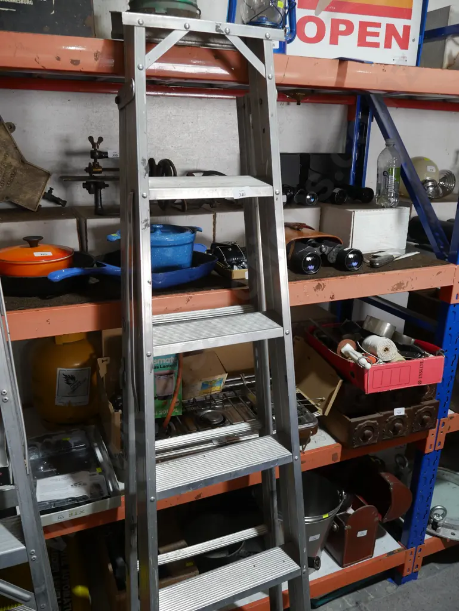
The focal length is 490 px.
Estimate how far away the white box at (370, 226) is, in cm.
174.2
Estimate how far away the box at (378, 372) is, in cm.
156.9
